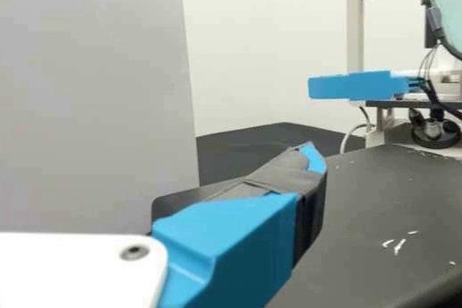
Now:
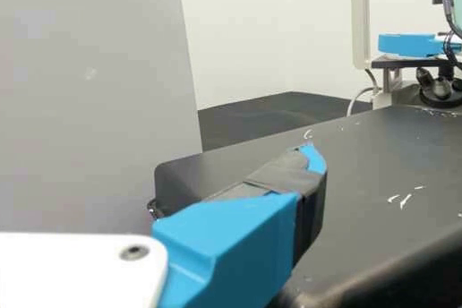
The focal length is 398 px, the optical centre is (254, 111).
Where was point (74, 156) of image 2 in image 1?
[72, 187]
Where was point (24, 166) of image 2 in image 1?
[22, 197]
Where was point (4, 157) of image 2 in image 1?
[3, 186]
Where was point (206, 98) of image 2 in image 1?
[200, 126]
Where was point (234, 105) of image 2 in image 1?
[228, 134]
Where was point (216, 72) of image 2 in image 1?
[211, 101]
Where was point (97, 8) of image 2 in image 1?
[104, 44]
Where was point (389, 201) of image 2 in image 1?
[384, 245]
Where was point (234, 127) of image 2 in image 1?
[227, 157]
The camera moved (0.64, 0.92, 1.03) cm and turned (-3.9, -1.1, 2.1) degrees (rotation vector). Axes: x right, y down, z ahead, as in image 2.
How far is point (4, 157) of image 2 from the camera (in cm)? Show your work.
Same point in image 1: (3, 186)
Lens distortion: too large to triangulate
Depth ≈ 34.7 cm
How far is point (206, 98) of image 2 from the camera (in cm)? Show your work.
Same point in image 1: (200, 126)
Lens distortion: small
With the camera's turn undone = (200, 126) rotated by (3.9, 1.1, -2.1) degrees = (208, 101)
Disparity in y = 101 − 98 = 3 px, too small to triangulate
Depth ≈ 139.1 cm
